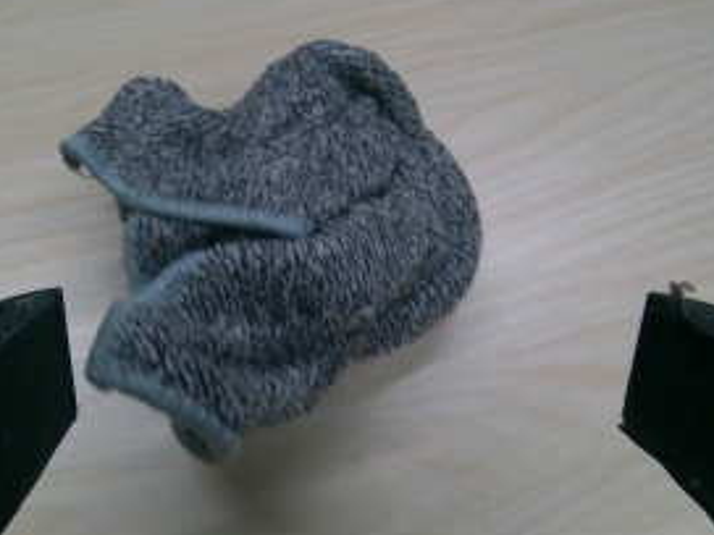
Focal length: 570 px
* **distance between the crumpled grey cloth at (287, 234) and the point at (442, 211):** 52 millimetres
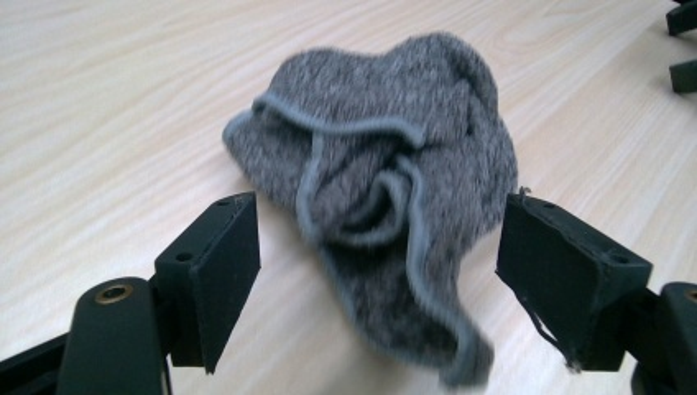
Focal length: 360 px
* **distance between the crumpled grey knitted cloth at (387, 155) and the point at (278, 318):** 84 millimetres
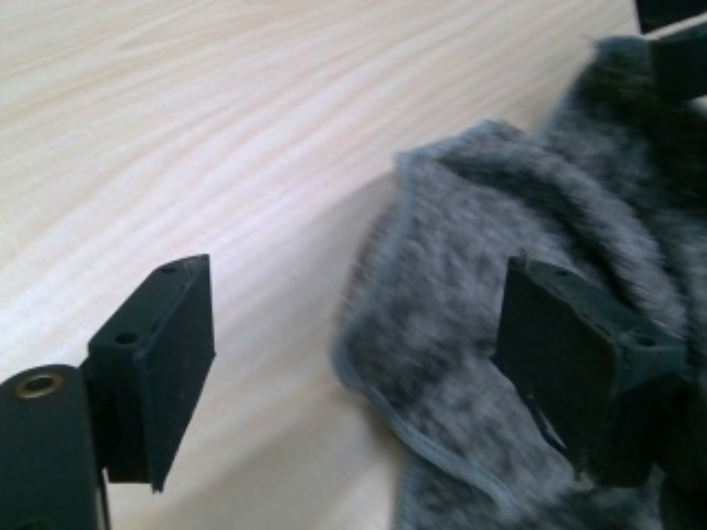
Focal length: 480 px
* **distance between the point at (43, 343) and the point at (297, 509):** 96 millimetres
